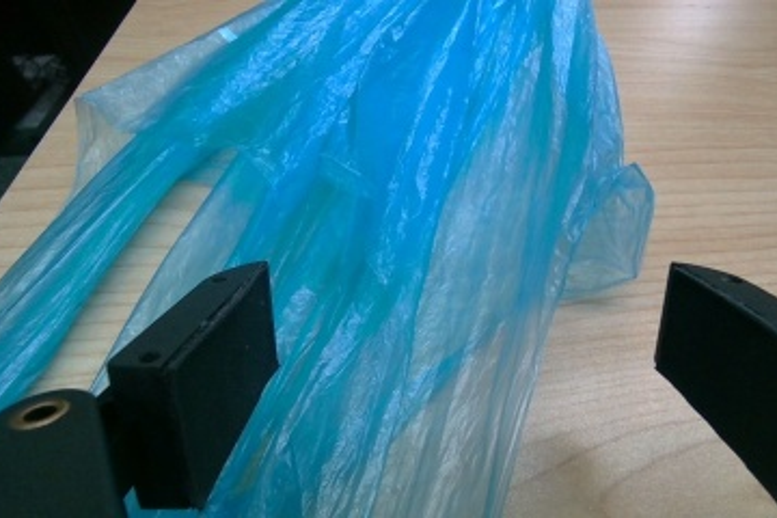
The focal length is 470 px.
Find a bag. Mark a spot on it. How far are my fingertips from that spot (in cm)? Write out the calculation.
Where the fingertips would meet: pixel (464, 290), depth: about 11.4 cm
Bag: pixel (400, 249), depth: about 14.9 cm
Ahead = object depth - fingertip depth = 14.9 - 11.4 = 3.5 cm
Right of the fingertips: about -1.7 cm
Down from the fingertips: about -1.1 cm
Total distance = sqrt(ahead^2 + right^2 + down^2) = sqrt(3.5^2 + (-1.7)^2 + (-1.1)^2) = 4.0 cm
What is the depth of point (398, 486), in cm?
11.1
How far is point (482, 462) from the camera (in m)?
0.12
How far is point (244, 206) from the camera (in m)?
0.16
